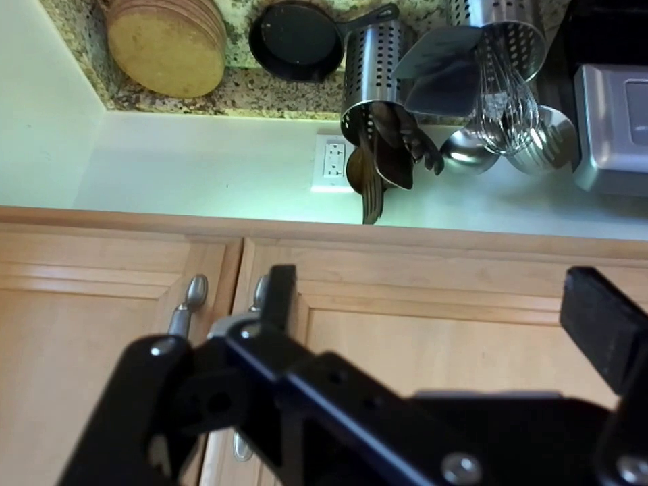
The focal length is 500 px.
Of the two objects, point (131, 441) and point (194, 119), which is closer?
point (131, 441)

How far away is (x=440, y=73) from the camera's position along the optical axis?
1.904 feet

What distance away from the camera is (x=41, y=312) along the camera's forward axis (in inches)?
15.26

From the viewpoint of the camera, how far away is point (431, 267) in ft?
1.23

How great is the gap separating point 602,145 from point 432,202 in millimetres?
245

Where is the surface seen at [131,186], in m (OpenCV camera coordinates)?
(-0.318, -0.093, 0.831)

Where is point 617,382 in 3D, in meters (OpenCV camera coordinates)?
(0.078, 0.037, 0.129)

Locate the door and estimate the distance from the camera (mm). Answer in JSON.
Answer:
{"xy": [445, 352], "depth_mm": 355}

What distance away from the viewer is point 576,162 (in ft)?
2.19

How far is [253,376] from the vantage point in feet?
0.34

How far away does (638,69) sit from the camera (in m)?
0.69

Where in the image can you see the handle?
[260, 289]

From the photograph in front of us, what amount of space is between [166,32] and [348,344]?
0.62 metres

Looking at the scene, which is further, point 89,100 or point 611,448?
point 89,100

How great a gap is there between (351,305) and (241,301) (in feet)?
0.27

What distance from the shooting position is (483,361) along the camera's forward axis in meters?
0.35

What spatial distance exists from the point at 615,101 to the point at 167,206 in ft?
2.23

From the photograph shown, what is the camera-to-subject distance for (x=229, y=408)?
116 millimetres

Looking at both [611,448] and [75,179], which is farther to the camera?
[75,179]
